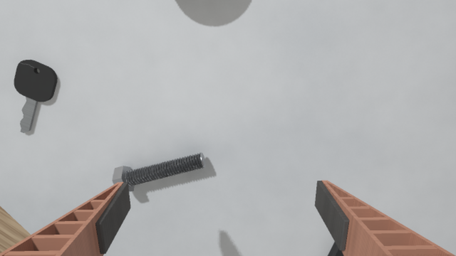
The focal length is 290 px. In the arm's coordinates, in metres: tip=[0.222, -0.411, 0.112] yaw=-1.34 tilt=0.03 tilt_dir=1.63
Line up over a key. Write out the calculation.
Key: at (33, 88)
Where the gripper would land: (226, 141)
Offset right in the picture ≈ -0.134 m
Offset up in the picture ≈ 0.040 m
Picture right, in the arm's axes = (cos(yaw), sin(yaw)) = (cos(-1.34), sin(-1.34)) = (0.229, -0.973)
Picture up, in the arm's axes = (-sin(yaw), cos(yaw)) = (0.973, 0.229)
Move = offset right × picture right + offset up × picture up = -0.134 × (0.229, -0.973) + 0.040 × (0.973, 0.229) = (0.008, 0.140) m
Goal = tip + move = (0.222, -0.411) + (0.008, 0.140) = (0.230, -0.271) m
Length of the move = √(0.008² + 0.140²) = 0.140 m
Lined up before moving (within 0.02 m)? 0.140 ≥ 0.02, so no
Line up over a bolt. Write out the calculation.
Bolt: at (157, 170)
Where the gripper would land: (226, 141)
Offset right in the picture ≈ -0.049 m
Offset up in the picture ≈ -0.017 m
Picture right, in the arm's axes = (cos(yaw), sin(yaw)) = (cos(-1.34), sin(-1.34)) = (0.229, -0.973)
Picture up, in the arm's axes = (-sin(yaw), cos(yaw)) = (0.973, 0.229)
Move = offset right × picture right + offset up × picture up = -0.049 × (0.229, -0.973) + (-0.017) × (0.973, 0.229) = (-0.028, 0.044) m
Goal = tip + move = (0.222, -0.411) + (-0.028, 0.044) = (0.194, -0.367) m
Length of the move = √((-0.028)² + 0.044²) = 0.052 m
Lined up before moving (within 0.02 m)? 0.052 ≥ 0.02, so no
